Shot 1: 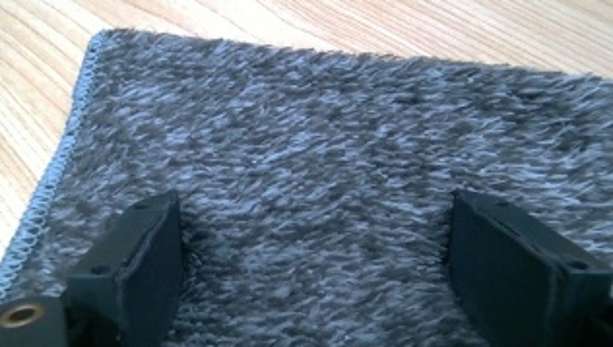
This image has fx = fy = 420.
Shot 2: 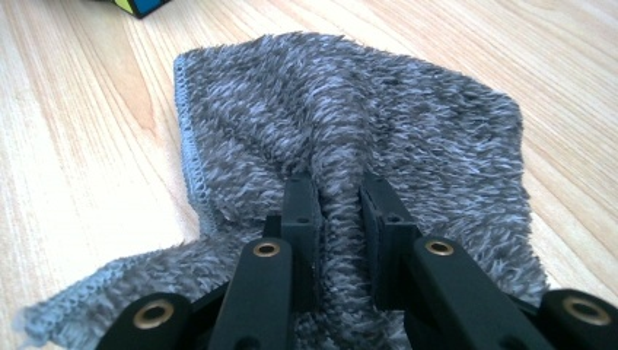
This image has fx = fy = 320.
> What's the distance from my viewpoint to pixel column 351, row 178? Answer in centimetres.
9
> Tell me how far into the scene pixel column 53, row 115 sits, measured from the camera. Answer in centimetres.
14
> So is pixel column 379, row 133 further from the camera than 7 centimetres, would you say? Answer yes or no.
Yes.
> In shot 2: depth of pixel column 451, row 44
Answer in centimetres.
17
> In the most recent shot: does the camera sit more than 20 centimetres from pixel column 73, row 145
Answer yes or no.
No.
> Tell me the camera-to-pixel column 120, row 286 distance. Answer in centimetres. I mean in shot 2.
9
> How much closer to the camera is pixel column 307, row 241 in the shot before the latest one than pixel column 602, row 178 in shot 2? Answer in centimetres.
4
